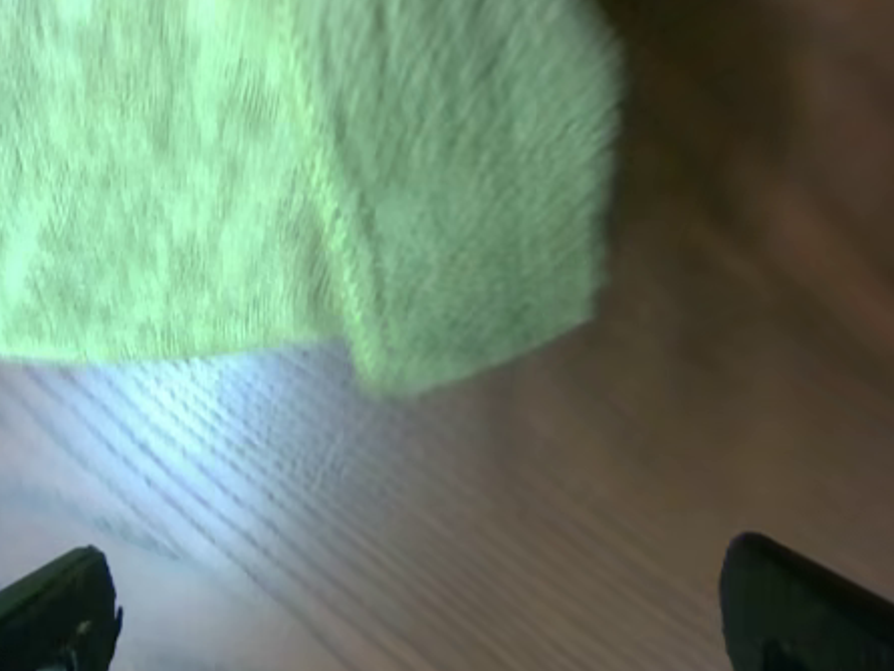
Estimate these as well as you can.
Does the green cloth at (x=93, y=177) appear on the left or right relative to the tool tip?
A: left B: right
A
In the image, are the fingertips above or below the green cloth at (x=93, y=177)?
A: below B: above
A
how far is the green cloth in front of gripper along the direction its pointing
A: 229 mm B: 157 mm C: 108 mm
C
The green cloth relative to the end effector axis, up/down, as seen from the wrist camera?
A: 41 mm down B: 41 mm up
B
